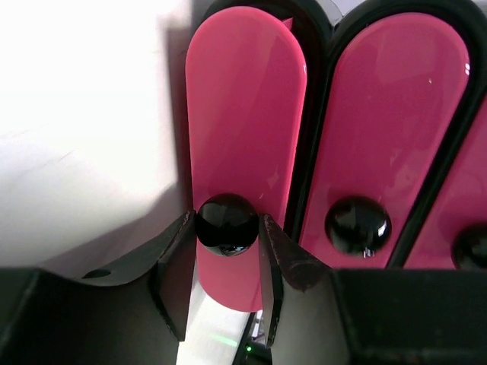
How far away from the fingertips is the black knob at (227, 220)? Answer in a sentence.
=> I estimate 0.012 m.
